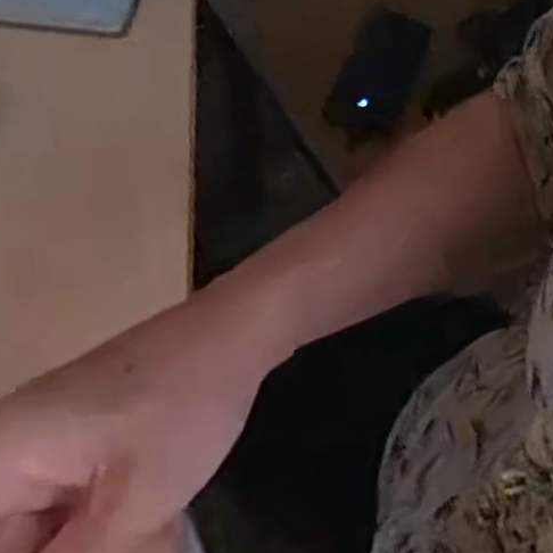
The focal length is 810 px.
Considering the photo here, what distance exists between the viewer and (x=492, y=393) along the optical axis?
464 mm

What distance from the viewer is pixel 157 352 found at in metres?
0.298

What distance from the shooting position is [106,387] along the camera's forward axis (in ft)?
0.951

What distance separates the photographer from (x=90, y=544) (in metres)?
0.281

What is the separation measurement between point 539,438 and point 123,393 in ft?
0.474

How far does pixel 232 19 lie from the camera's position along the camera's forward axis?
0.853 metres

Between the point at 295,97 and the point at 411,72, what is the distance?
134 millimetres

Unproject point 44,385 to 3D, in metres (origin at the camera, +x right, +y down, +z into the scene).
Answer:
(-0.077, 0.035, 0.298)

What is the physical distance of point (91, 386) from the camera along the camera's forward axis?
0.954 feet

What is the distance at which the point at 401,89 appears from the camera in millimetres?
870

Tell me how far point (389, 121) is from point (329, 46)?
0.106 meters

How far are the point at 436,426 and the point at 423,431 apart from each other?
0.016 metres

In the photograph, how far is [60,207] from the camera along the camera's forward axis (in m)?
0.753

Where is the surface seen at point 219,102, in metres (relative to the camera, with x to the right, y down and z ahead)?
(-0.059, -0.181, 0.839)

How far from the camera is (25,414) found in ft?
0.944

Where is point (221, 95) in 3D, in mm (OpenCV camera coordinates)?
(-57, -189, 838)

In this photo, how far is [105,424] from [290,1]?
74.5 cm

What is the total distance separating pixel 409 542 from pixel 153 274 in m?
0.420
